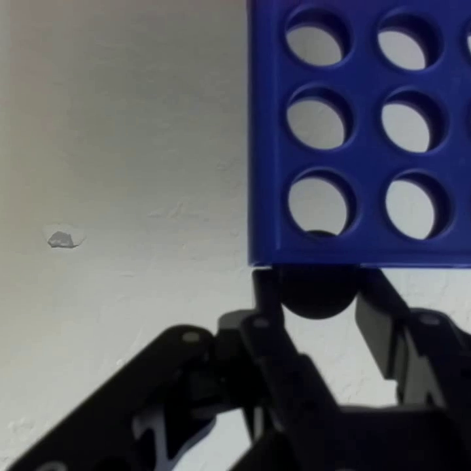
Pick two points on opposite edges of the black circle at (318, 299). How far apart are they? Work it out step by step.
Actual size ≈ 1.9 cm
Endpoints: (318, 265), (318, 319)
Size in pixels = 319 - 265 = 54 px
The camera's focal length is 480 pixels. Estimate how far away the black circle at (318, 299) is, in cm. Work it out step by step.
Depth = focal length * actual size / size in pixels = 480 * 1.9 / 54 = 16.9 cm
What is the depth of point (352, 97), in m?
0.18
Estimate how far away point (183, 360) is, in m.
0.11
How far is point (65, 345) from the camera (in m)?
0.24
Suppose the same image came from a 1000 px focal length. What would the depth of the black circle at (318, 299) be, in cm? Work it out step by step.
Depth = focal length * actual size / size in pixels = 1000 * 1.9 / 54 = 35.2 cm
